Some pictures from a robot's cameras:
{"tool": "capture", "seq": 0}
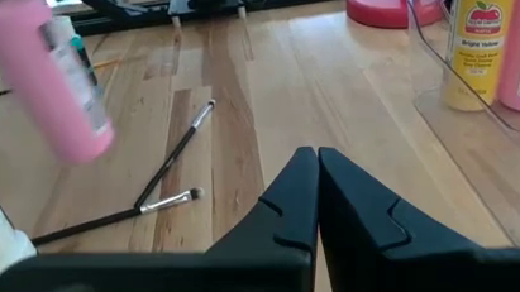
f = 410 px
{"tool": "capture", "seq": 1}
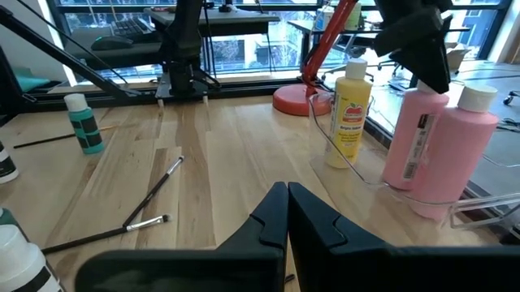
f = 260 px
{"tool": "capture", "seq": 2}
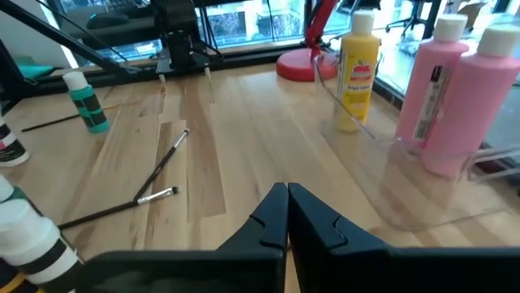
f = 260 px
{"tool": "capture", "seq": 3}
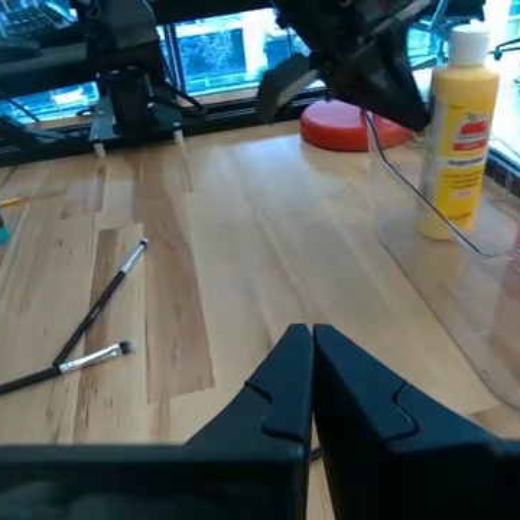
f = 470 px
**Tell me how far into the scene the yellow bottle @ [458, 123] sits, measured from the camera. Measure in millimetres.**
344 mm.

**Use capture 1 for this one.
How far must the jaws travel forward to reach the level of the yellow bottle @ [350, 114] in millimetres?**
266 mm.

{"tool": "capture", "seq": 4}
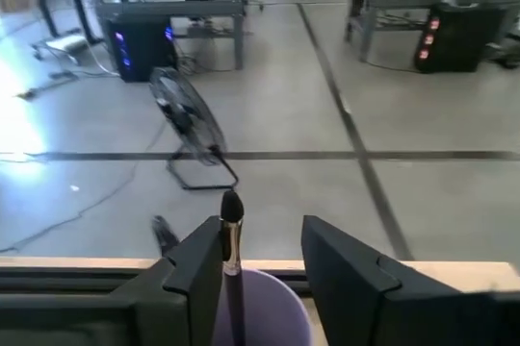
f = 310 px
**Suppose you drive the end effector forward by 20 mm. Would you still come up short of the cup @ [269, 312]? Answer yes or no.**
Yes.

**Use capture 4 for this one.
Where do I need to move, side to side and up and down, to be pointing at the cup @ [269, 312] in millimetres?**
Right: 9 mm / down: 84 mm.

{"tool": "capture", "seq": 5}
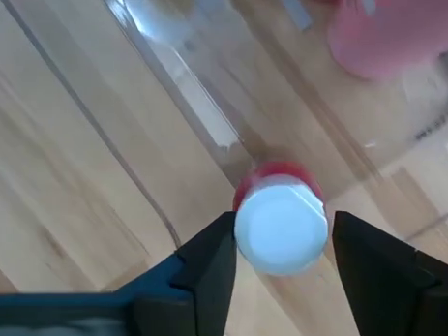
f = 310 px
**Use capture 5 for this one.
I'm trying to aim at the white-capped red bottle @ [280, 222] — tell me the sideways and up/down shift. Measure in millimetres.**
Left: 4 mm / up: 11 mm.

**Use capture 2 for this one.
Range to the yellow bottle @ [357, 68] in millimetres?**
346 mm.

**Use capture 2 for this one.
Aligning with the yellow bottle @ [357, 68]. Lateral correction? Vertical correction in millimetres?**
Right: 111 mm / up: 30 mm.

